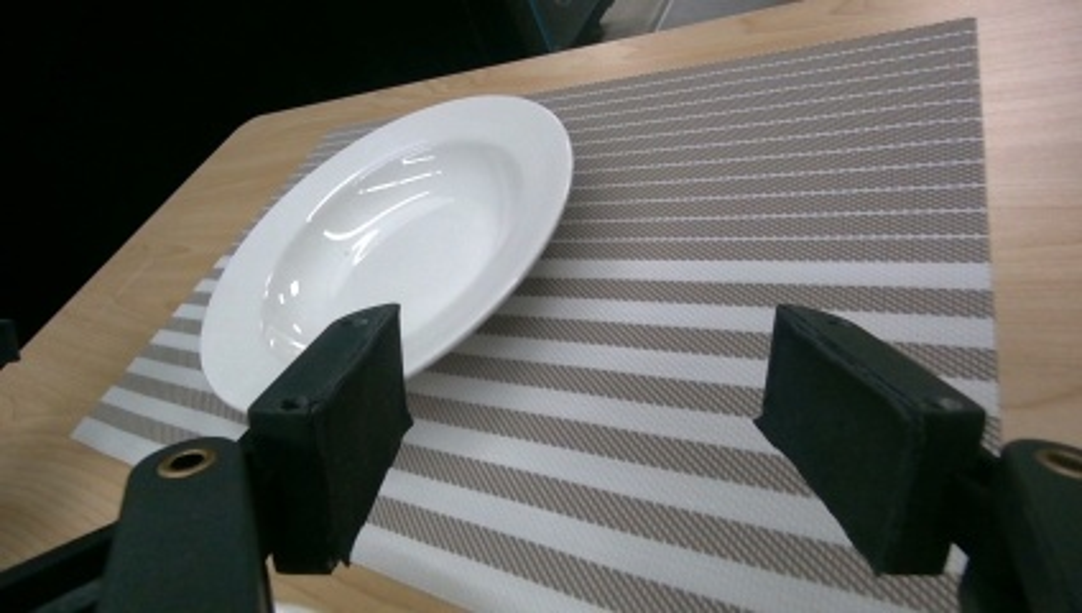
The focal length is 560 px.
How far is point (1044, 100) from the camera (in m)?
0.212
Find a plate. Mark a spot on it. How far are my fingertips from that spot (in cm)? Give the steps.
Where the fingertips would meet: pixel (583, 338), depth: about 11.2 cm
Plate: pixel (396, 236), depth: about 32.7 cm
Forward = object depth - fingertip depth = 32.7 - 11.2 = 21.5 cm
Right of the fingertips: about -9.3 cm
Down from the fingertips: about -4.8 cm
Straight-line distance = sqrt(forward^2 + right^2 + down^2) = sqrt(21.5^2 + (-9.3)^2 + (-4.8)^2) = 23.9 cm
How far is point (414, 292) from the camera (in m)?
0.294
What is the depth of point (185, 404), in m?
0.318
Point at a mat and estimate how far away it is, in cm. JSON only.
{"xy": [792, 218], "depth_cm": 22.6}
